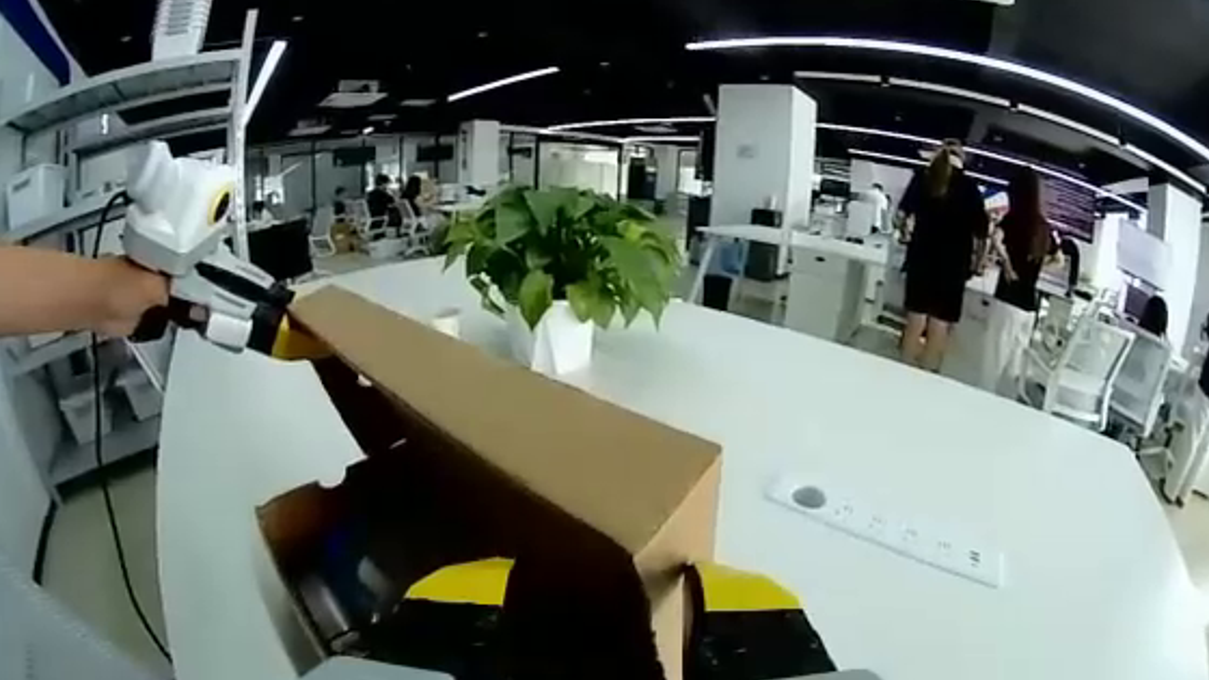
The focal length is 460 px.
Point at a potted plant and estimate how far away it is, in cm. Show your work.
Pixel: (562, 257)
Opposite edges: (509, 188), (611, 319)
Size in pixels = √((611 - 509)² + (319 - 188)²) = 166 px
Real size ≈ 24.7 cm
Depth = focal length × real size / size in pixels = 460 × 24.7 / 166 = 68.4 cm
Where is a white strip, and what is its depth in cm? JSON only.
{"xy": [547, 72], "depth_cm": 481.9}
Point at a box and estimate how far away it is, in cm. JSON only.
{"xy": [493, 460], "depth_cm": 12.3}
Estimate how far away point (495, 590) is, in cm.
8.2
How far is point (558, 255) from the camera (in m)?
0.640
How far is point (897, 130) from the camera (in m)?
4.955
